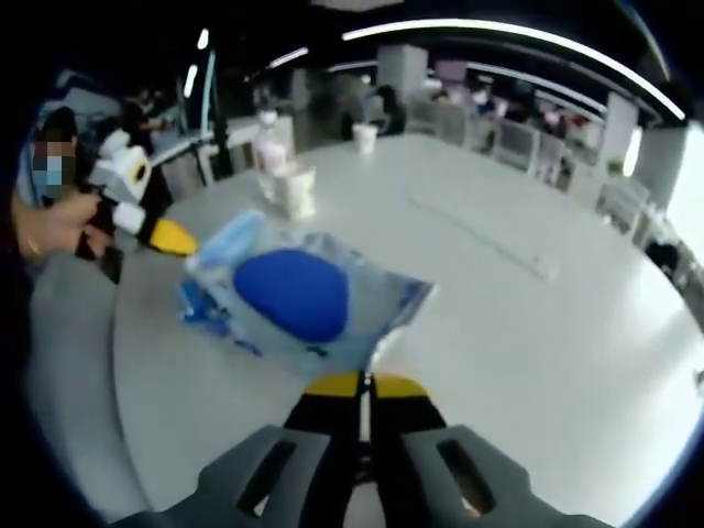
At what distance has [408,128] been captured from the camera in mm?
2434

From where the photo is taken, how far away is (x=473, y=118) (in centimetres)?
172.7

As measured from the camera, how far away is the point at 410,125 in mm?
2390

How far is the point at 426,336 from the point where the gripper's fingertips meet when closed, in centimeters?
10.6

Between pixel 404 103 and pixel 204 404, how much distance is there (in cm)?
334.4

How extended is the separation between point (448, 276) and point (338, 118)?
499.2 centimetres

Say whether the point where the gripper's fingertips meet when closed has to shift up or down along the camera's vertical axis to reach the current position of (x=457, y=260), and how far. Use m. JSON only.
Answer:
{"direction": "up", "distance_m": 0.066}

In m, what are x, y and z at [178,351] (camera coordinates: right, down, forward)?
(-0.205, 0.094, 0.190)

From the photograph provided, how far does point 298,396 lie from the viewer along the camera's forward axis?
173 mm

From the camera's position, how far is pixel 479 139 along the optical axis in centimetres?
185.4

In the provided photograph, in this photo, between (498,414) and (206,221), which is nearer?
(498,414)

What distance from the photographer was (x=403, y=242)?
328 mm

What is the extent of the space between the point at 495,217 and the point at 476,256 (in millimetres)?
152

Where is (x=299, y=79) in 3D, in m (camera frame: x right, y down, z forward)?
(-1.267, -3.855, 3.517)

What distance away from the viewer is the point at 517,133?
4.648ft

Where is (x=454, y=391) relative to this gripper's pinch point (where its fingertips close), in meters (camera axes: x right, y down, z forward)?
(0.071, 0.054, 0.048)

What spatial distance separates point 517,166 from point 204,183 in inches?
100.18

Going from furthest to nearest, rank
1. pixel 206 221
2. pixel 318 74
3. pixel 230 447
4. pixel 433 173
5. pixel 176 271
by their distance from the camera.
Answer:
pixel 318 74
pixel 433 173
pixel 206 221
pixel 176 271
pixel 230 447

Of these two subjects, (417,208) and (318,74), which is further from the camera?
(318,74)

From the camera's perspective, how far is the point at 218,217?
393mm

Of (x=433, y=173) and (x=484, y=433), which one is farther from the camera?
(x=433, y=173)

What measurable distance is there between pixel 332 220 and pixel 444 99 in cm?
287.1

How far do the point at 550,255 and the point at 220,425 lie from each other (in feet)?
1.69

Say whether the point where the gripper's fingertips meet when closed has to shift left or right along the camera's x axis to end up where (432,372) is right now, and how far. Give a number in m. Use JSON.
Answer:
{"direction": "right", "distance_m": 0.053}

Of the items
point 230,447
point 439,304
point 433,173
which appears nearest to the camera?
point 230,447

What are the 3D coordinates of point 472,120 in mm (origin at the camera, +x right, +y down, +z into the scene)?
(1061, -1415, 1734)

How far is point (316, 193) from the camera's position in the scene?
446 mm
